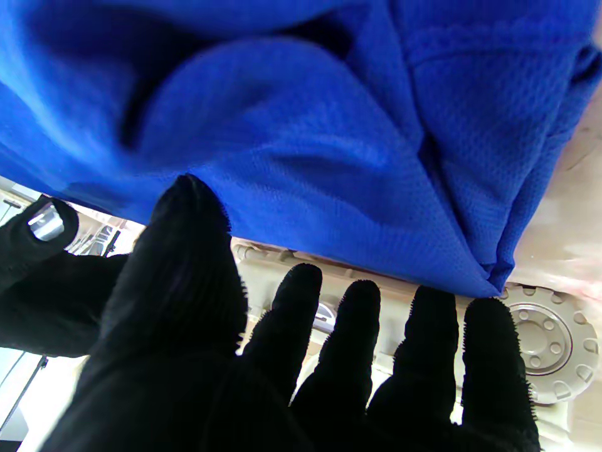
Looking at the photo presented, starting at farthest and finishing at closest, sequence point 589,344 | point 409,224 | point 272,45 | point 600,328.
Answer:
point 600,328 > point 589,344 > point 409,224 > point 272,45

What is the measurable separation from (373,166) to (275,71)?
3.0cm

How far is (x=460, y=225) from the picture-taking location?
0.325 feet

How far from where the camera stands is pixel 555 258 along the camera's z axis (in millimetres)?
149

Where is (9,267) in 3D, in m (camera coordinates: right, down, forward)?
(-0.129, 0.018, 0.148)

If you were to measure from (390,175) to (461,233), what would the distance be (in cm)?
3.7

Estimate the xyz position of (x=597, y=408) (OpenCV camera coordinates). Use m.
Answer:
(0.298, 0.184, 0.338)

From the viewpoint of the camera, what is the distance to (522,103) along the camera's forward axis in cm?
6.3

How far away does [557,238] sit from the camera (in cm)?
13.5

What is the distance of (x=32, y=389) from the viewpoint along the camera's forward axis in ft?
4.52

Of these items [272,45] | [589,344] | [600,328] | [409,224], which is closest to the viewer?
[272,45]

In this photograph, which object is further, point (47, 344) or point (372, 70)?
point (47, 344)

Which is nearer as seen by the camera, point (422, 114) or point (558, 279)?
point (422, 114)

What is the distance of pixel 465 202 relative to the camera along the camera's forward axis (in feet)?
0.29

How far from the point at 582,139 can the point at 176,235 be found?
104 millimetres

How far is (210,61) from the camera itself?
0.06 metres

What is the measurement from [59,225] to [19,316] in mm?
63

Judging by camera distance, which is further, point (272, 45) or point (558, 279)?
point (558, 279)

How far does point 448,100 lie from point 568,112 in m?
0.03

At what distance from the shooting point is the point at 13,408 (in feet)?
4.61

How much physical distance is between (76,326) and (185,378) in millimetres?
174

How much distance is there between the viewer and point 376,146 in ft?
0.24

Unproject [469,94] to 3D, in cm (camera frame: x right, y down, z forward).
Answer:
(3.2, -2.5, 6.5)
